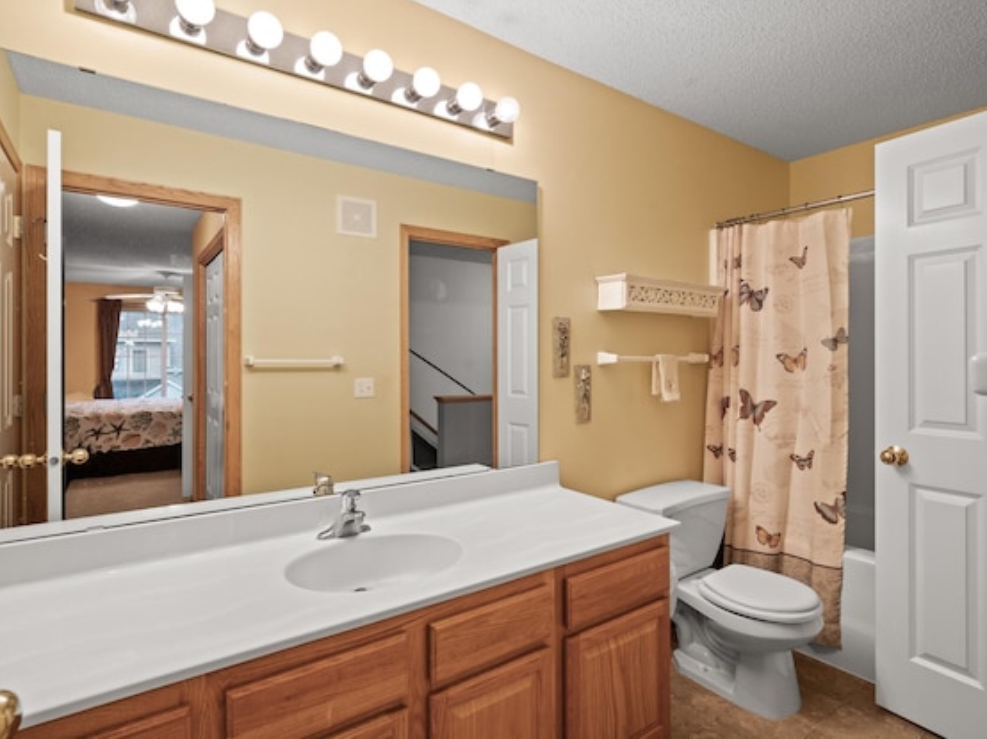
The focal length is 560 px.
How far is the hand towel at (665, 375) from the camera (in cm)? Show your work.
Edge pixels: (665, 354), (665, 402)
Real size ≈ 20.7 cm
Size in pixels = 402 - 354 = 48 px
Distance = focal length × real size / size in pixels = 560 × 20.7 / 48 = 241.5 cm
